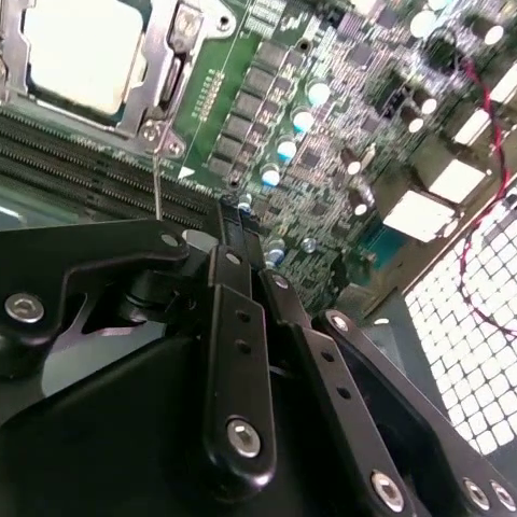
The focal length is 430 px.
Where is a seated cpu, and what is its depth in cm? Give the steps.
Position in the image: (82, 55)
Edge pixels: (24, 32), (130, 62)
Span in the image = sqrt((130 - 24)^2 + (62 - 32)^2) = 110 px
Actual span ≈ 4.3 cm
Depth = focal length * actual span / span in the image = 430 * 4.3 / 110 = 16.8 cm
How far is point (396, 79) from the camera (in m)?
0.168
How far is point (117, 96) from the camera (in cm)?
17.6
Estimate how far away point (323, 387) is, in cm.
8.1
